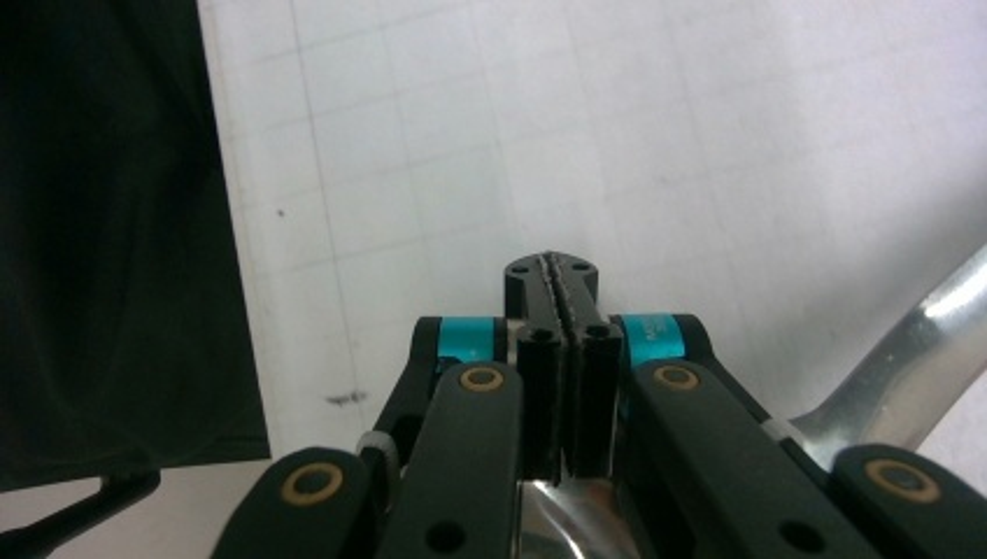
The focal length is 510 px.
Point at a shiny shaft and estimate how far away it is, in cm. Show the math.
Position in the image: (922, 366)
Endpoints: (885, 337), (948, 406)
Size in the image = sqrt((948 - 885)^2 + (406 - 337)^2) = 93 px
Actual size ≈ 1.7 cm
Distance from the camera = focal length * actual size / size in the image = 510 * 1.7 / 93 = 9.3 cm
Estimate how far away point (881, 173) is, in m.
0.12
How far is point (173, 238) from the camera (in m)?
0.27
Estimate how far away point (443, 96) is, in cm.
12.9
